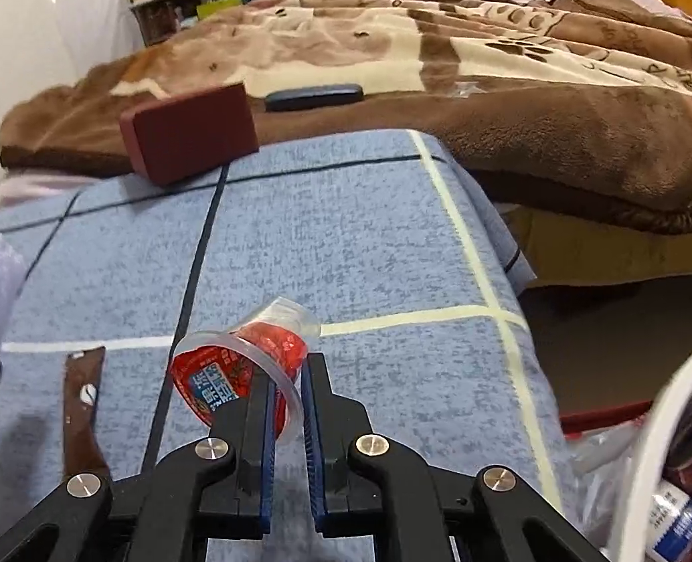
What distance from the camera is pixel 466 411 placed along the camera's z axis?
156mm

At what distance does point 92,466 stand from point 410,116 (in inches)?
18.54

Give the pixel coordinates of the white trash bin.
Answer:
(653, 424)

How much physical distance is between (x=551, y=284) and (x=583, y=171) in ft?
0.53

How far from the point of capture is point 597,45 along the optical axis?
689 mm

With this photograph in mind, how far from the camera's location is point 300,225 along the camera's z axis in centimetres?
25.6

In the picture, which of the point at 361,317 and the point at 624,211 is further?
the point at 624,211

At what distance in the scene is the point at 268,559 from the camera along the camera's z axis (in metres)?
0.12

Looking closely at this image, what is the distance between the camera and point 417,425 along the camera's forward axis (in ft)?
0.51

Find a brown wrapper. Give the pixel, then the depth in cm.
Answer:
(84,411), 16.4 cm

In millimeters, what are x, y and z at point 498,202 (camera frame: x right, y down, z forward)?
(185, -91, 467)

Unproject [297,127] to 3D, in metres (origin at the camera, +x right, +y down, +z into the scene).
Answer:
(-0.056, -0.190, 0.484)

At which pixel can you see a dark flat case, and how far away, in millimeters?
(315,96), 552 millimeters

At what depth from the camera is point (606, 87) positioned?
0.46 m

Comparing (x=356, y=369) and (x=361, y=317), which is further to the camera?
(x=361, y=317)

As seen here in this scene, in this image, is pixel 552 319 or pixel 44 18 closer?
pixel 552 319

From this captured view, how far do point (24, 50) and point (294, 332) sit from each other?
1.70 meters

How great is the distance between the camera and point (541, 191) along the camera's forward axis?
17.86 inches

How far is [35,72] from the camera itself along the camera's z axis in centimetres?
109.9

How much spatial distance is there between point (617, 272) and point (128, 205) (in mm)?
613

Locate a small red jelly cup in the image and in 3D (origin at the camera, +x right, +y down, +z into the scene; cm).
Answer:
(238, 364), at (-3.1, 2.5, 11.6)
